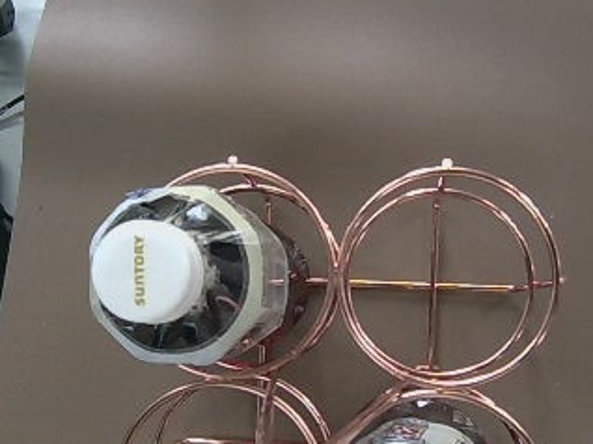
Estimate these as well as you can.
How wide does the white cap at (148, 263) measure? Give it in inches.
1.3 inches.

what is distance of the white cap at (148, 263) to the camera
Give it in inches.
10.0 inches.

